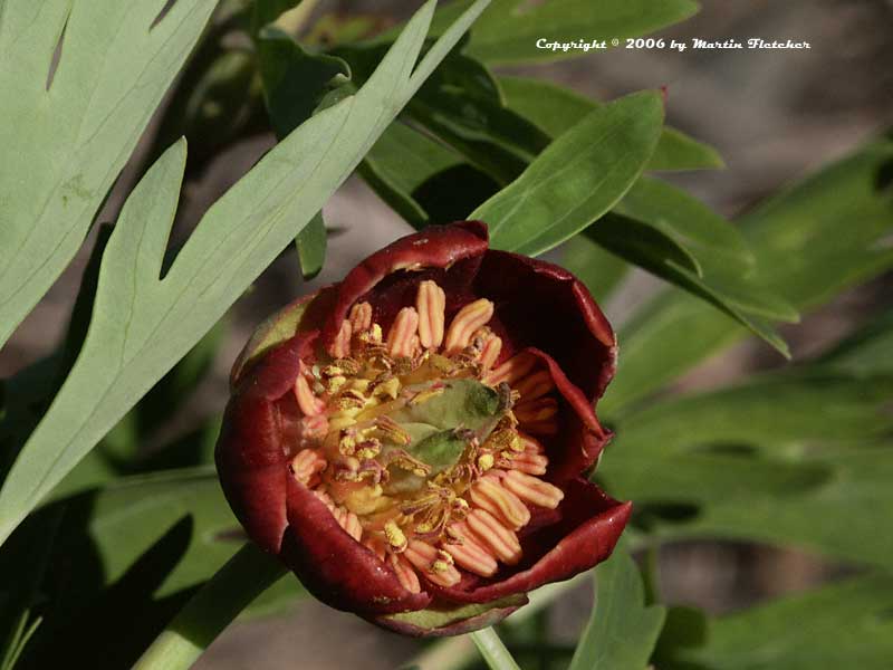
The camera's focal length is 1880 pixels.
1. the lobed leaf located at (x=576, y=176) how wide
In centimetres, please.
0.8 cm
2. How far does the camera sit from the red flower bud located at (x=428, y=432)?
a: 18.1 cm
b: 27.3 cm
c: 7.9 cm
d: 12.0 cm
a
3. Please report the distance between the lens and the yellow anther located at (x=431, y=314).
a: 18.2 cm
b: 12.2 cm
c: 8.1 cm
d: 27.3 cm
a
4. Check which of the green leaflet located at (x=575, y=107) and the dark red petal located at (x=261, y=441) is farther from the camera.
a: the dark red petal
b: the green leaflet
b
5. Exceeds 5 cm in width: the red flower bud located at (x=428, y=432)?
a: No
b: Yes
a
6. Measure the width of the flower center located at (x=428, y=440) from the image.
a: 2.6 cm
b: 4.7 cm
a
